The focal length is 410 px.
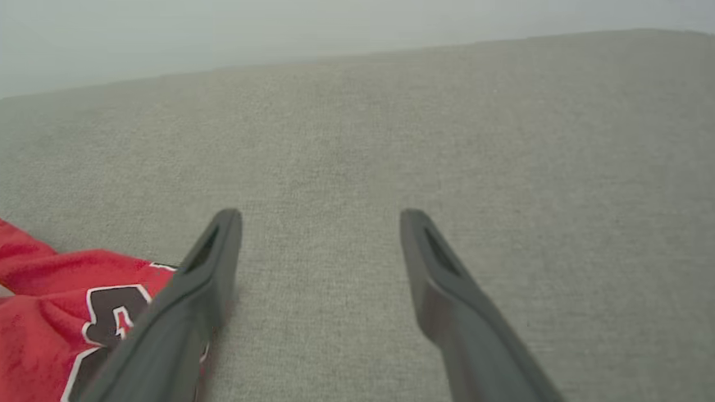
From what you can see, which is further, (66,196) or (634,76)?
(634,76)

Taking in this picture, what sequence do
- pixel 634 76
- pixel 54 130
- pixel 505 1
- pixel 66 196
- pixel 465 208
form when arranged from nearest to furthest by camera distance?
1. pixel 465 208
2. pixel 66 196
3. pixel 634 76
4. pixel 54 130
5. pixel 505 1

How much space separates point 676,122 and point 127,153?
18.03 inches

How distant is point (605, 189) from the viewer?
0.276 metres

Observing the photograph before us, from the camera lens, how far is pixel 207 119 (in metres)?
0.384

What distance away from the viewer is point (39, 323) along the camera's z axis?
0.194 m

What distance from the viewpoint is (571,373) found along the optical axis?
0.664ft

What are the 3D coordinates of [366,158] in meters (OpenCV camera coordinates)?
(0.006, -0.033, 0.314)

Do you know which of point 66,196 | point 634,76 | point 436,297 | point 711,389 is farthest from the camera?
point 634,76

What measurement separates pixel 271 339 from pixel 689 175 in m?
0.288

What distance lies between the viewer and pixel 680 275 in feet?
0.758

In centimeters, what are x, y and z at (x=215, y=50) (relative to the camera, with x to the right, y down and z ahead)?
(-23.5, -24.9, 63.6)

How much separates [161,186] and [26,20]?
578 mm

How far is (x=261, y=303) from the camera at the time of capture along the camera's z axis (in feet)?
0.773

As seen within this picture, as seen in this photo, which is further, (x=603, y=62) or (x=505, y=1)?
(x=505, y=1)

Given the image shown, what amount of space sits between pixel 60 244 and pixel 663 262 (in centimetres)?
40.1

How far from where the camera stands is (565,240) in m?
0.251

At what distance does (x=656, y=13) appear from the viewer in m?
0.572

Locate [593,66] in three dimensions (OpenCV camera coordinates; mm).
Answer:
(215, -123, 384)

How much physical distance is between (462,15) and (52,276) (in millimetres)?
585

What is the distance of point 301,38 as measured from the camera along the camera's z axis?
61.9 centimetres

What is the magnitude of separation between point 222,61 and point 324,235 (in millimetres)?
503
